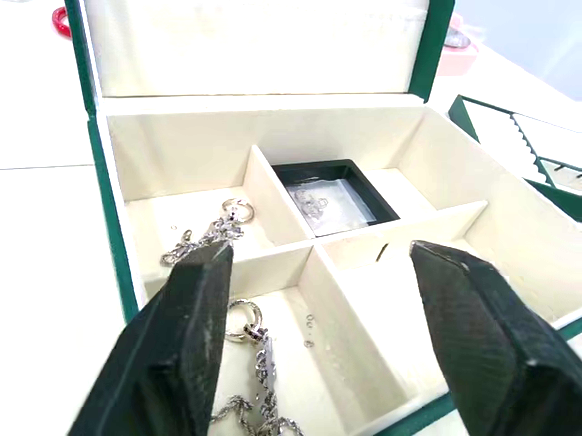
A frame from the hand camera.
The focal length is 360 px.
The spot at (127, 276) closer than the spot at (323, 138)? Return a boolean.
true

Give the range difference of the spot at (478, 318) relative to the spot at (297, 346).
-9.9 centimetres

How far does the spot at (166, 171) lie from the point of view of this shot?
19.4 centimetres

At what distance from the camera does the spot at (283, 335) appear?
16.6 centimetres

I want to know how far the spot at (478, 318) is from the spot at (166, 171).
17.0 centimetres

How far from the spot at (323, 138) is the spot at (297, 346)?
13.1 centimetres

